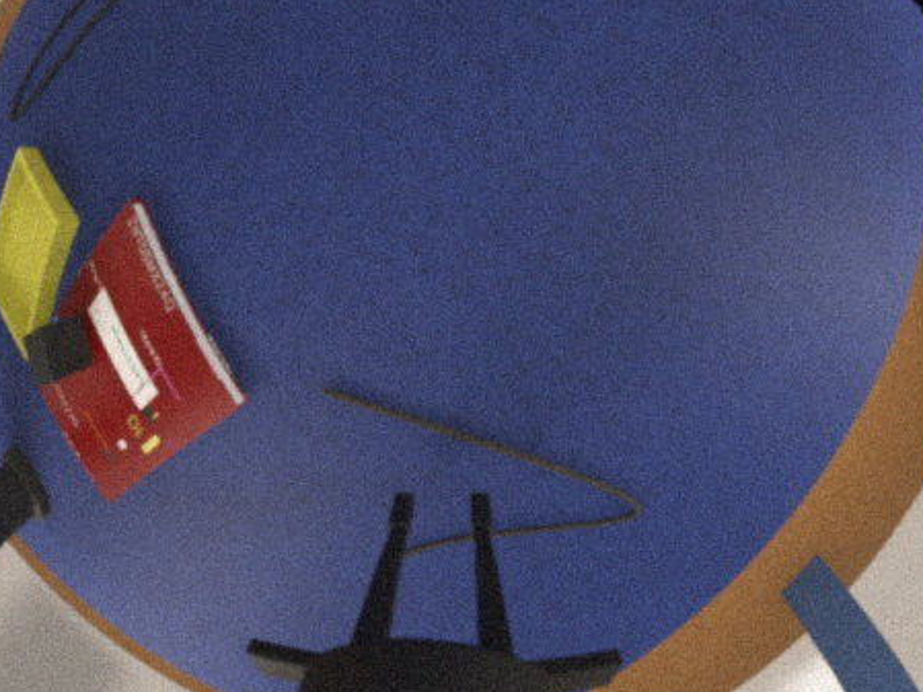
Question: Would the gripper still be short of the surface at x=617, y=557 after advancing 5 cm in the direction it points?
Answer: no

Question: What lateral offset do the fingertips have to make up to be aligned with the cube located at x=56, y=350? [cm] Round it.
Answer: left by 22 cm

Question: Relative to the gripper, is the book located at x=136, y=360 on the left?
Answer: yes

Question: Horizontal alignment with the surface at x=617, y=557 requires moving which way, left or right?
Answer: right

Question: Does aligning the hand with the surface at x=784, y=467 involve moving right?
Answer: yes

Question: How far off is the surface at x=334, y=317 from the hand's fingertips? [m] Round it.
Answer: 0.09 m

